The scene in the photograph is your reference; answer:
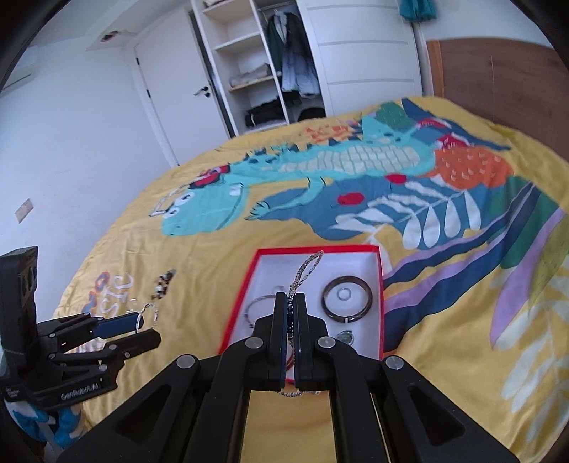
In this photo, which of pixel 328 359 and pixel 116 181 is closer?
pixel 328 359

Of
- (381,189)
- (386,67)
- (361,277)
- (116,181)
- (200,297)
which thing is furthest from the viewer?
(116,181)

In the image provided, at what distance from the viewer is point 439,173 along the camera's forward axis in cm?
44.3

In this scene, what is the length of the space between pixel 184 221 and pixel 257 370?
632 mm

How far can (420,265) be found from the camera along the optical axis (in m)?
0.295

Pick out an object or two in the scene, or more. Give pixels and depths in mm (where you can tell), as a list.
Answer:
- tray [242, 292]: 330 mm
- silver chain [307, 269]

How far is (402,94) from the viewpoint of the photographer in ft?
3.651

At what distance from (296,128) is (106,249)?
1.057m

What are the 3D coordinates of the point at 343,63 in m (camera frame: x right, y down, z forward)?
(0.350, -1.160, 1.040)

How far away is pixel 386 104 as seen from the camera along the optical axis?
2.654ft

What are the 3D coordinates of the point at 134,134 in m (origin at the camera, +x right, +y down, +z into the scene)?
(-1.618, -1.134, 1.653)

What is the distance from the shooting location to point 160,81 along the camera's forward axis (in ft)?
4.903

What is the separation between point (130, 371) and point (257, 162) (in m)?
0.755

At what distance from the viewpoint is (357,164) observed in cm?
57.7

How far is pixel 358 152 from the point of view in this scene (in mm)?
631

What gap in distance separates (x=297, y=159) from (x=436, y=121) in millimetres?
545

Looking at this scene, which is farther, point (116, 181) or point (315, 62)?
point (116, 181)

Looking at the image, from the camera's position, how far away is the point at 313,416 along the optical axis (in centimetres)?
19.5
